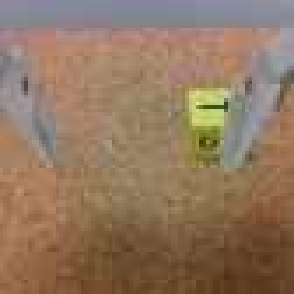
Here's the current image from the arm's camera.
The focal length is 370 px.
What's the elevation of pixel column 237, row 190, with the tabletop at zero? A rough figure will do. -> It's 0.00 meters up.
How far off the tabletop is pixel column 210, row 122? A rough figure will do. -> Its height is 0.03 meters.
